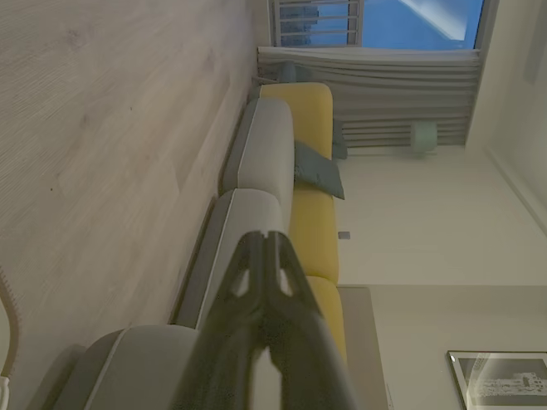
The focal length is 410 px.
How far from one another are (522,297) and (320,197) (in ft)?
5.415

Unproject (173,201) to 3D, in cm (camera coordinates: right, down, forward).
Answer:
(-37.4, -1.4, 151.5)

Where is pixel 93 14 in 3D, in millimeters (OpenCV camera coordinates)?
(-429, -453, 944)

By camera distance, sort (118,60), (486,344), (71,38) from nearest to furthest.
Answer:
(71,38), (118,60), (486,344)

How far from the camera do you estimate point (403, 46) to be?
4.349 meters

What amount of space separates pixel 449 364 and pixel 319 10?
3.431m

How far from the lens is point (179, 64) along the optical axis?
1604 millimetres

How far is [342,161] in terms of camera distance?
430.2 cm

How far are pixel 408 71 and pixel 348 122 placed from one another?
777mm

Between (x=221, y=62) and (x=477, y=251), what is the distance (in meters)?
2.392

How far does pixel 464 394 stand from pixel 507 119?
298.0cm

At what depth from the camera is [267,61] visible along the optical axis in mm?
3941

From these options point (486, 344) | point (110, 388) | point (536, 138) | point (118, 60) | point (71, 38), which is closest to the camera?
point (110, 388)

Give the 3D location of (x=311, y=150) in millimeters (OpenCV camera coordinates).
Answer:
(309, -450, 3335)

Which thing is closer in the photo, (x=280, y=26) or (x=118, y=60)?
(x=118, y=60)

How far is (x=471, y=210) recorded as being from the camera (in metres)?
3.601

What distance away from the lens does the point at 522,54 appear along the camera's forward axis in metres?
3.870

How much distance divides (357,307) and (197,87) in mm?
1769

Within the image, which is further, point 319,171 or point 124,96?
point 319,171

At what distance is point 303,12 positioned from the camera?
408.1 cm

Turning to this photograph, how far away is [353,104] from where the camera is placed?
13.757ft

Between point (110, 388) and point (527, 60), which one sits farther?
point (527, 60)

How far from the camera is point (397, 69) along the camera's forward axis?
3954 millimetres
